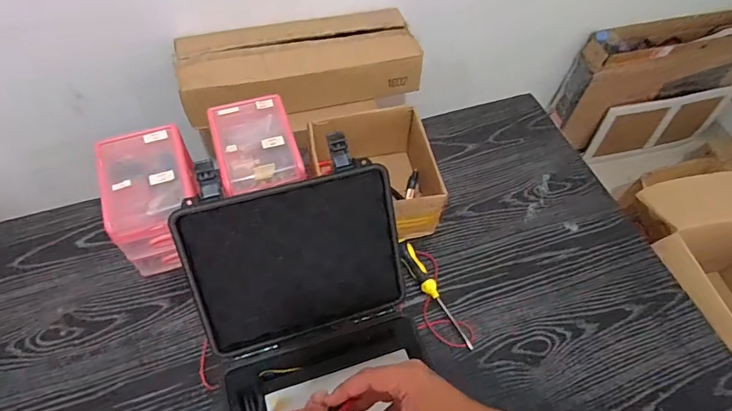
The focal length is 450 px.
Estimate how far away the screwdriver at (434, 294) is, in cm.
75.7
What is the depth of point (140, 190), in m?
0.682
